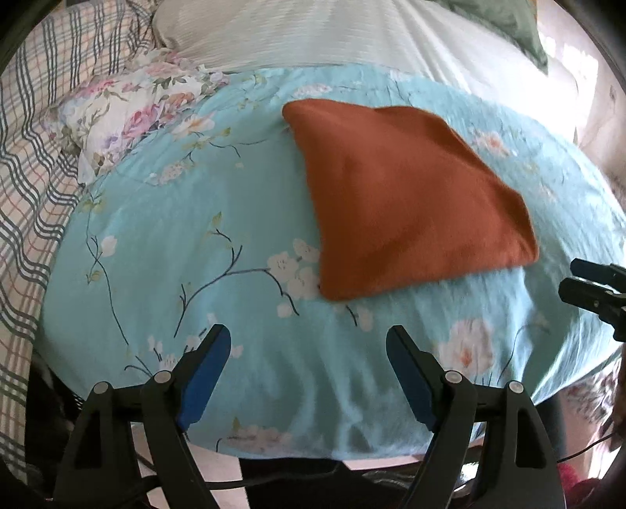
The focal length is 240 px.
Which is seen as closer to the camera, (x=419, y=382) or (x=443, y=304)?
(x=419, y=382)

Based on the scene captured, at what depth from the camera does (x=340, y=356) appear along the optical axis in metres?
0.149

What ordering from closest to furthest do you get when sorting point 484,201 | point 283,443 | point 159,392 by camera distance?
1. point 159,392
2. point 283,443
3. point 484,201

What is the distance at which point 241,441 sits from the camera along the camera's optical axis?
142mm

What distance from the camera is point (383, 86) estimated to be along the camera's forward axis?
408 mm

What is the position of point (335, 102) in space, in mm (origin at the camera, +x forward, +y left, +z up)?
(300, -40, 237)

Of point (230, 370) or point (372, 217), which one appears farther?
point (372, 217)

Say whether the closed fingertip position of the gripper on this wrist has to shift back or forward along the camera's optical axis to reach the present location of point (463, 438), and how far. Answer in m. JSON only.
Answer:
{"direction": "back", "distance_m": 0.088}

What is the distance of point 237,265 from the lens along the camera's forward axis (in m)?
0.191

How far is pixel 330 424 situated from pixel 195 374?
0.110 meters

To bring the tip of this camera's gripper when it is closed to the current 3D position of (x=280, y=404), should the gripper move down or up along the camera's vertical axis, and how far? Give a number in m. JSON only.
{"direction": "down", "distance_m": 0.059}

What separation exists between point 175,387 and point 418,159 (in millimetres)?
263

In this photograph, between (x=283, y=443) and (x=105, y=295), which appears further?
(x=105, y=295)

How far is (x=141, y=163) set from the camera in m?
0.307

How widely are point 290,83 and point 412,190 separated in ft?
1.377

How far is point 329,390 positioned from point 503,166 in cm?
42.2

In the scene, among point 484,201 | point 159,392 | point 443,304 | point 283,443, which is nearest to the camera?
point 159,392

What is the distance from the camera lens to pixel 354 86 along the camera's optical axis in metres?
0.405

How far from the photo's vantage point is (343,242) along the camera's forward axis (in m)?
0.162

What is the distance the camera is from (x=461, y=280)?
17.2cm

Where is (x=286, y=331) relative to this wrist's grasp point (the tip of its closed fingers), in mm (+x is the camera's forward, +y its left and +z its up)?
(27, 14, -11)

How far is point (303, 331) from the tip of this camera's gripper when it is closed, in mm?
29

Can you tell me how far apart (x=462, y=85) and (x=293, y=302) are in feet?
2.380

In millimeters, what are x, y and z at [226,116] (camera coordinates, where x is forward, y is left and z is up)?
(365, 149, 267)

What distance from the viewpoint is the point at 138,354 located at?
0.476 feet

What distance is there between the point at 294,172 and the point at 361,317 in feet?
0.581

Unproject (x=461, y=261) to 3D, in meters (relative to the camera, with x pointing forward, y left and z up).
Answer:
(0.156, -0.116, 0.001)
